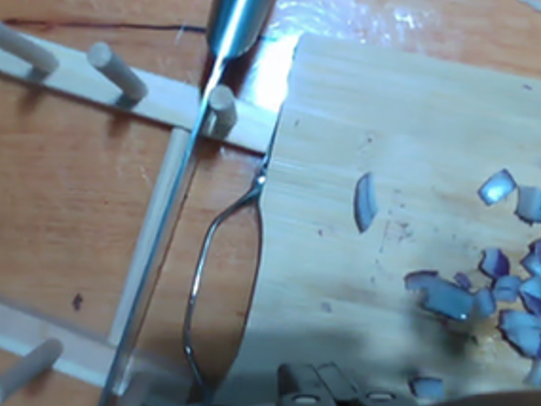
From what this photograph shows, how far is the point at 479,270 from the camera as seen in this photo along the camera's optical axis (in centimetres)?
38.2

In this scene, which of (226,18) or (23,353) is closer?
(226,18)

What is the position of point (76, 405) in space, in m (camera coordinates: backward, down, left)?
(-0.393, 0.094, 0.090)

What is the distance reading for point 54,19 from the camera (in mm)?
395

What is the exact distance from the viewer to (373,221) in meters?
0.380

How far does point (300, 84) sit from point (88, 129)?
101mm

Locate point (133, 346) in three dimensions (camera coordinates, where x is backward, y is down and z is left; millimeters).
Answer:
(-391, 66, 63)

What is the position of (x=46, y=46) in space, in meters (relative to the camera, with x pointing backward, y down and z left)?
(-0.382, -0.072, 0.102)

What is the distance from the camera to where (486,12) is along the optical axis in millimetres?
400

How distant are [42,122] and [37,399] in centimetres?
13.0

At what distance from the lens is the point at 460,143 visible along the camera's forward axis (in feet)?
1.253

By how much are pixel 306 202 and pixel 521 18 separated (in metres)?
0.128

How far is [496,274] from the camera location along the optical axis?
1.246 feet

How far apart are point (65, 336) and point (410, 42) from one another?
0.205 m

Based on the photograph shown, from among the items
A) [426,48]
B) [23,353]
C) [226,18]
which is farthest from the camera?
[426,48]

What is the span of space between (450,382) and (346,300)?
0.055 meters

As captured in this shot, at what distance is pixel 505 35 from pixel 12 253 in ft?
0.809

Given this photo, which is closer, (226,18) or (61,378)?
(226,18)

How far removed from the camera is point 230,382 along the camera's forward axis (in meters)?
0.380

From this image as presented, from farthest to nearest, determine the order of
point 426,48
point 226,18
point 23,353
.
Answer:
point 426,48
point 23,353
point 226,18

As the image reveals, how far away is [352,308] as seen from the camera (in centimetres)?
38.0

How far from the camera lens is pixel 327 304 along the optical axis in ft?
1.247

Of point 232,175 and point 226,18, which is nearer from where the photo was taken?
point 226,18
